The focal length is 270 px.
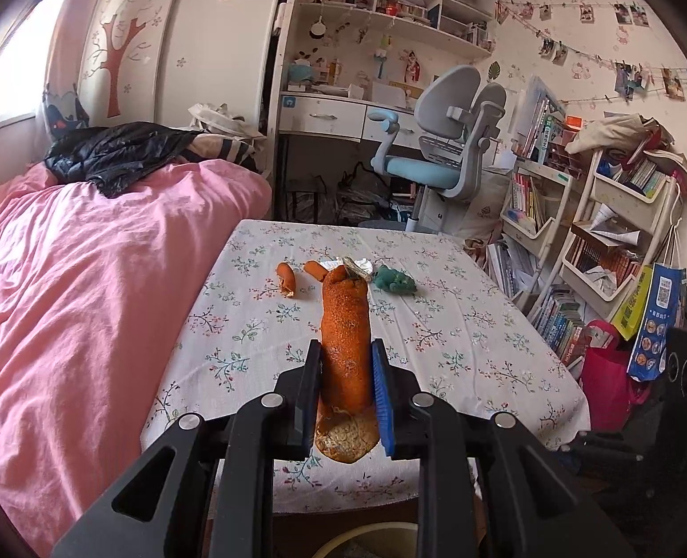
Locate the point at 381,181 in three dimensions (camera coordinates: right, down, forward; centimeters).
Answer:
(26.1, -67.5, 181.7)

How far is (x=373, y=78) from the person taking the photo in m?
1.46

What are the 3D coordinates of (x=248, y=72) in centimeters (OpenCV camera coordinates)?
(-44.2, -96.0, 94.8)

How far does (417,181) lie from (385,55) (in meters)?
1.18

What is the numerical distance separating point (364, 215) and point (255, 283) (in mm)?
1390

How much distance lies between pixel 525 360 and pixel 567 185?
786 mm

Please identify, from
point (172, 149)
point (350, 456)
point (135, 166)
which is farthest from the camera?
point (172, 149)

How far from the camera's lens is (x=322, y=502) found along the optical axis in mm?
176

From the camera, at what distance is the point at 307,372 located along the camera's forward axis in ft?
0.32

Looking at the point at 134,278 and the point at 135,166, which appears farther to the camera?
the point at 135,166

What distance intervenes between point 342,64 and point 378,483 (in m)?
1.98

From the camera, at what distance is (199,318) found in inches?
11.43

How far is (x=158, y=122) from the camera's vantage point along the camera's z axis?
982mm

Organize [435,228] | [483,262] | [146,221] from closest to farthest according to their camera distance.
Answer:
[146,221], [483,262], [435,228]

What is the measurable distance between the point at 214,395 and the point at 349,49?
1955 mm

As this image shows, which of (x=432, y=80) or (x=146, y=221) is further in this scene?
(x=432, y=80)

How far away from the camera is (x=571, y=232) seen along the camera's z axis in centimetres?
67.8

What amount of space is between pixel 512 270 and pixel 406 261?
77.0 cm

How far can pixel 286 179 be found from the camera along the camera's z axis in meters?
1.76

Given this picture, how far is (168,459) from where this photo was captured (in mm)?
51

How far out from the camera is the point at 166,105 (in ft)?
3.10

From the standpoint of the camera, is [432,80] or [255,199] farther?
[432,80]

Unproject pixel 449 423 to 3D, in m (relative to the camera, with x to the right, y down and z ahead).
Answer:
(0.030, 0.041, 0.066)
